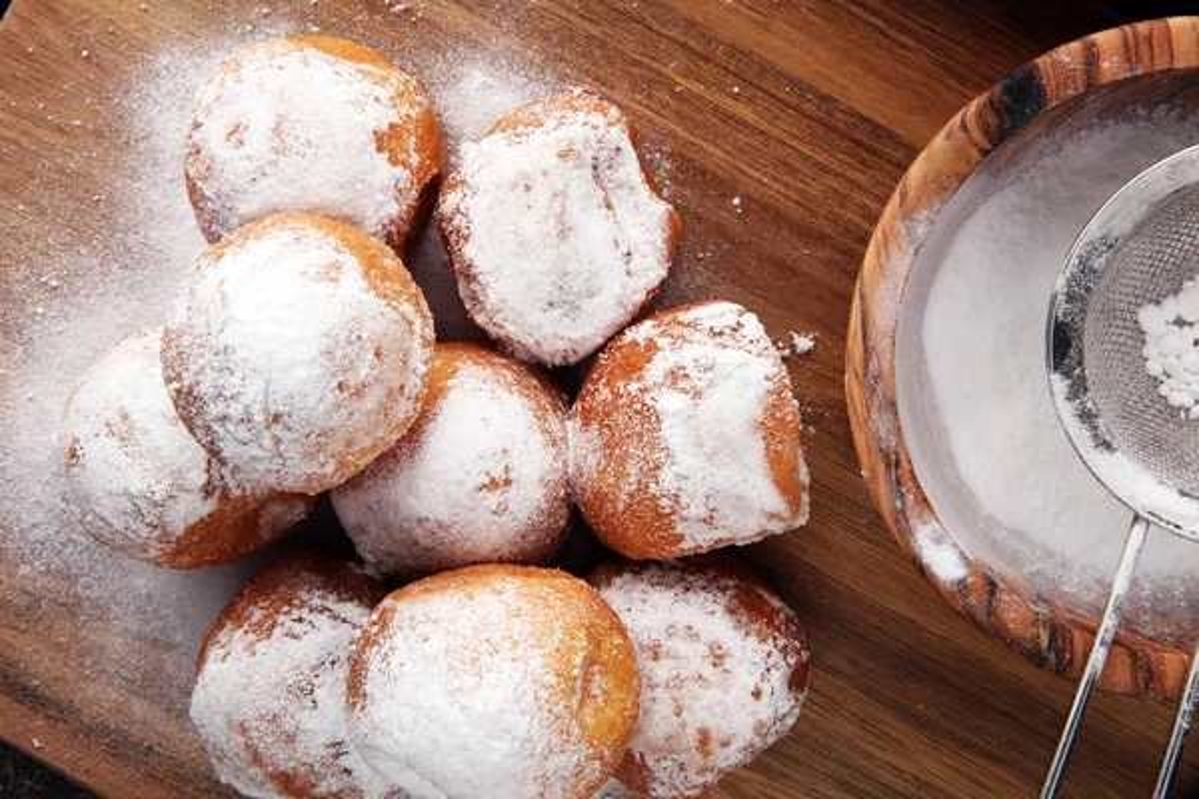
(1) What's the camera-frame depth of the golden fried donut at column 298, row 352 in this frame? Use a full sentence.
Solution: Looking through the camera, the golden fried donut at column 298, row 352 is about 421 mm away.
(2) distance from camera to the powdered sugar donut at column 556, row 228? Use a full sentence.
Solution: Measured from the camera, the powdered sugar donut at column 556, row 228 is 466 mm away.
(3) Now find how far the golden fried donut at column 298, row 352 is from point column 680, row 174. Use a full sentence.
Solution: The Euclidean distance from point column 680, row 174 to the golden fried donut at column 298, row 352 measures 135 mm.
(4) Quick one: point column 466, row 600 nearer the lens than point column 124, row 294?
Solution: yep
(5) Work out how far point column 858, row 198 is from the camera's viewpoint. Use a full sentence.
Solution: Relative to the camera, point column 858, row 198 sits at a depth of 504 mm.
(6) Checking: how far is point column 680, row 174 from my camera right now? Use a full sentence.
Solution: From the viewpoint of this photo, point column 680, row 174 is 505 mm away.
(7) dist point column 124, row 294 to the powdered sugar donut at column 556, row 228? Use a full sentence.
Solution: The straight-line distance between point column 124, row 294 and the powdered sugar donut at column 556, row 228 is 132 mm.
